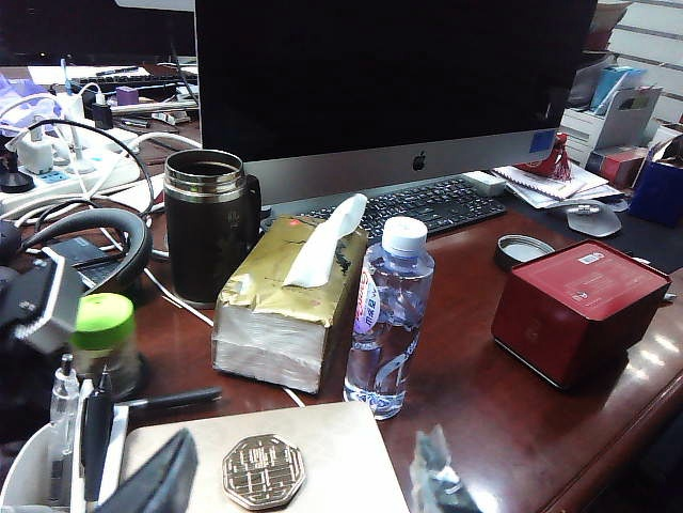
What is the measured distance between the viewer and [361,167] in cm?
67.8

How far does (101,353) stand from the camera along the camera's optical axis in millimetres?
388

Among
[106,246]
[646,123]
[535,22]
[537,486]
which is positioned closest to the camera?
[537,486]

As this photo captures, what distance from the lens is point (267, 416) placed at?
309 mm

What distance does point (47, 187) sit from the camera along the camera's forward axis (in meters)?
0.663

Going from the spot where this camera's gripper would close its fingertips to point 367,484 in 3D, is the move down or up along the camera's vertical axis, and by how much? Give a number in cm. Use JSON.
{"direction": "down", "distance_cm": 9.4}

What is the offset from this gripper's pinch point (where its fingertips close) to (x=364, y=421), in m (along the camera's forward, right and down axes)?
(0.220, 0.020, 0.071)

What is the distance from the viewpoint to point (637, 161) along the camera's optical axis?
1.028 meters

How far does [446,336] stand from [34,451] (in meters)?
0.403

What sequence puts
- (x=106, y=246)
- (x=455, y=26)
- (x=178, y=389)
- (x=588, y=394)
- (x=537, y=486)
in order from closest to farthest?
(x=537, y=486) < (x=178, y=389) < (x=588, y=394) < (x=106, y=246) < (x=455, y=26)

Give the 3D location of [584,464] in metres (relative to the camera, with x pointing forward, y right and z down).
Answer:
(0.421, 0.204, 0.181)

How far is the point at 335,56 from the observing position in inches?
22.54

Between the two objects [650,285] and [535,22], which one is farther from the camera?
[535,22]

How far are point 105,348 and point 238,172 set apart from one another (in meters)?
0.211

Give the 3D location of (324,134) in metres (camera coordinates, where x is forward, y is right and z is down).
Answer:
(0.617, -0.029, -0.153)

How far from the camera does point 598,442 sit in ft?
1.450

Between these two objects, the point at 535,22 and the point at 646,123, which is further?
the point at 646,123

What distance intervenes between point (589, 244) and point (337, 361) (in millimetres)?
330

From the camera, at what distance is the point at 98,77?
1.178 metres

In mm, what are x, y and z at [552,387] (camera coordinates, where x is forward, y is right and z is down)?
(497, 209, 135)

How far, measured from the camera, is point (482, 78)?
0.725m

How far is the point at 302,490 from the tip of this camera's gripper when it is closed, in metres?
0.198

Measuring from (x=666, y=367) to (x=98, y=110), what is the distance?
37.28 inches

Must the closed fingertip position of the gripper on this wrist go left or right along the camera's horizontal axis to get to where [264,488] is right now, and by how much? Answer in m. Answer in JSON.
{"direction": "left", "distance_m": 0.036}

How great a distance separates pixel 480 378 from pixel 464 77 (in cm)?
43.7

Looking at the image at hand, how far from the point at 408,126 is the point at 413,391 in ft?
1.256

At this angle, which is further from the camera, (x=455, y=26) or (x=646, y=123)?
(x=646, y=123)
